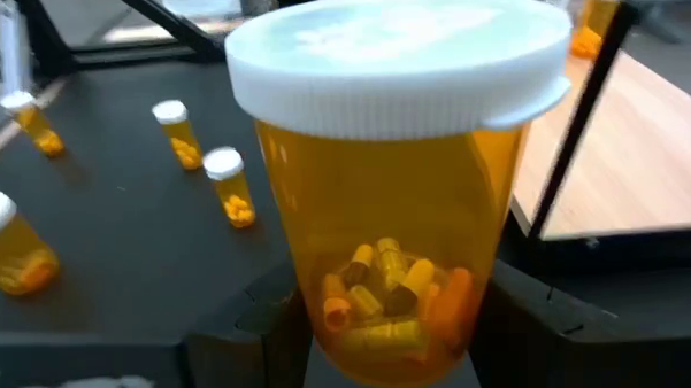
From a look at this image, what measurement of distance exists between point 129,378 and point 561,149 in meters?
0.196

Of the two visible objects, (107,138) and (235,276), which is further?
(107,138)

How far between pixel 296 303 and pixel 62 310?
0.889 ft

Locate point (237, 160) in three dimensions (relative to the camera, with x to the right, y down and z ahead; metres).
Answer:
(-0.079, -0.025, 0.271)

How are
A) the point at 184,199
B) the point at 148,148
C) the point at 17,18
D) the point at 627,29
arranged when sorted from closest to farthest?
1. the point at 627,29
2. the point at 184,199
3. the point at 148,148
4. the point at 17,18

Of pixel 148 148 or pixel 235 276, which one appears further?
pixel 148 148

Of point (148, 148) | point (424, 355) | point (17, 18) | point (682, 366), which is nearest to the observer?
point (682, 366)

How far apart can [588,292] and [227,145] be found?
341 millimetres

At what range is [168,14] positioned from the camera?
0.506 m

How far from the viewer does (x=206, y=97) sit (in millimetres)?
466

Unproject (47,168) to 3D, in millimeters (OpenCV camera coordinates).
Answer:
(-307, -27, 379)

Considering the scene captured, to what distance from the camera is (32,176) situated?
0.370 metres

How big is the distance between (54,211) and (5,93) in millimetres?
270

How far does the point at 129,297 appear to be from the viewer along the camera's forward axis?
26.3cm

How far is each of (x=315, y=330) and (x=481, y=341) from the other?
0.037 meters

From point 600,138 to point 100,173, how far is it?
45.3 cm

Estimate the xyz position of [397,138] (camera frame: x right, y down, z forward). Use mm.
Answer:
(6, -6, 43)

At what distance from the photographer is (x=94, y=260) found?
0.289m

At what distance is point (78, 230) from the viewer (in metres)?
0.313

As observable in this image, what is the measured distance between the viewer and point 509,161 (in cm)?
5.1

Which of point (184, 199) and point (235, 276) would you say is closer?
point (235, 276)

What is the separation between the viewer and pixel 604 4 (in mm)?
350

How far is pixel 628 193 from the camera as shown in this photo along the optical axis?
246 millimetres
